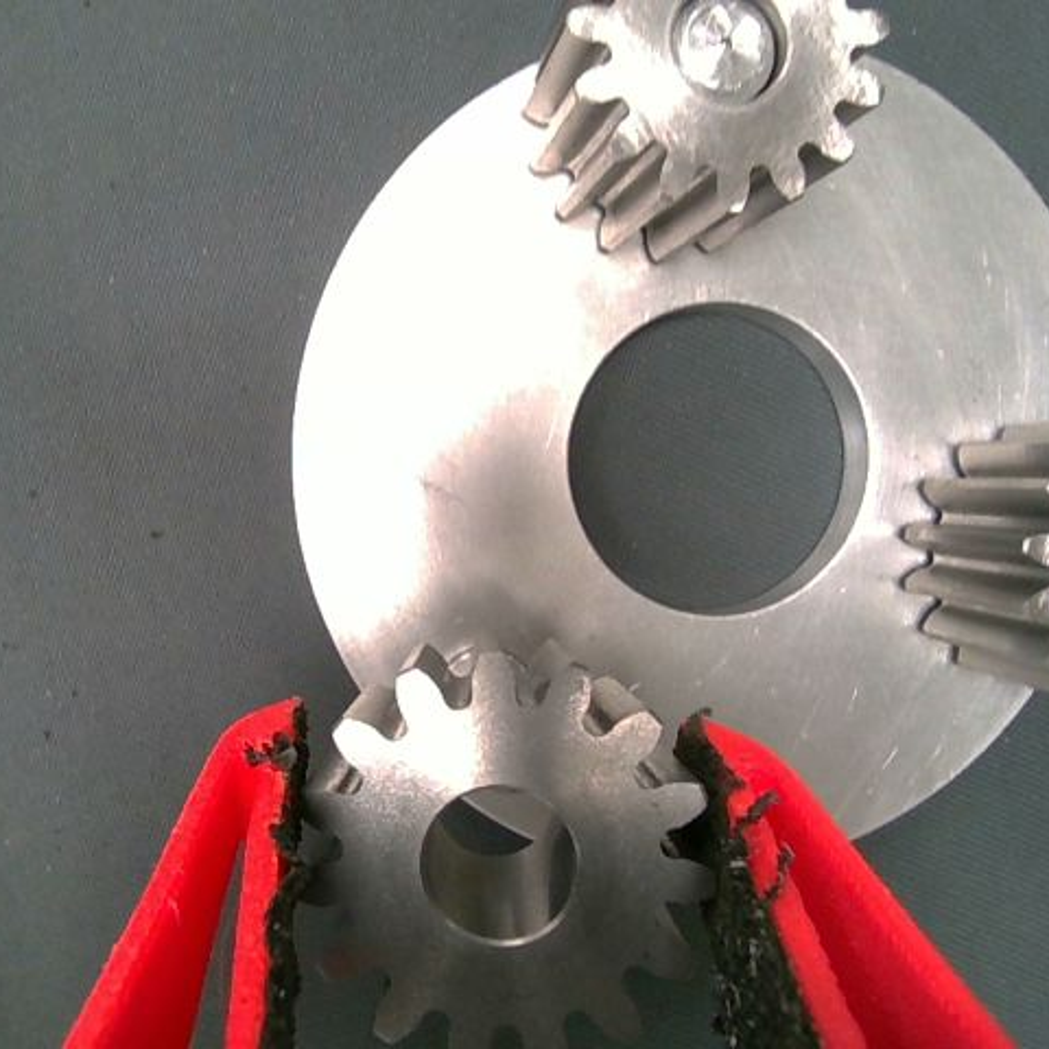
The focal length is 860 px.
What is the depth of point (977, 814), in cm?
15.1
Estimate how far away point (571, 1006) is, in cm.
8.1
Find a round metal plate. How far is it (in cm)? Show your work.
Location: (925, 283)
Endpoints: (328, 284), (943, 472)
Span in pixels = sqrt((943 - 328)^2 + (472 - 284)^2) = 643 px
Actual span ≈ 10.4 cm
Distance from the camera = focal length * actual span / span in pixels = 860 * 10.4 / 643 = 13.9 cm
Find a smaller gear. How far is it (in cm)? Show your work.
Location: (1008, 578)
Endpoints: (998, 440), (998, 674)
Span in pixels = 674 - 440 = 234 px
Actual span ≈ 3.6 cm
Distance from the camera = focal length * actual span / span in pixels = 860 * 3.6 / 234 = 13.2 cm
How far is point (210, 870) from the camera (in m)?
0.073
